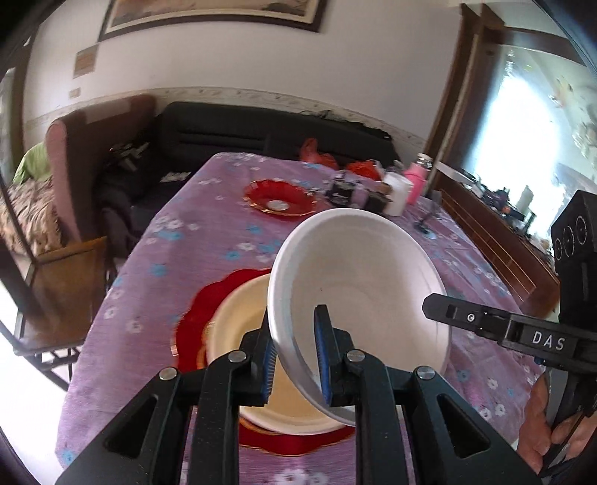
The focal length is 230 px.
Query: Could you estimate how far the white bowl at (x=358, y=284) is from the camera (centimetres)?
Result: It's roughly 16.7cm from the lens.
Query: Is the separation between the cream bowl at (x=243, y=317) and the camera under 36cm? Answer yes or no.
Result: Yes
Query: Estimate the distance between the camera and the table at (x=481, y=358). Give it in centimetres.
Result: I'd estimate 27.6cm.
Query: Guess how far point (x=420, y=82) is from the lens. Give it in centimetres.
Result: Maybe 138.0cm.
Query: Depth estimate for point (x=442, y=170), please. Give it in centimetres.
Result: The camera is 133.2cm from point (x=442, y=170).
Query: Can you tell how far point (x=106, y=216) is from the camera (centimetres)?
Result: It's about 98.7cm away.
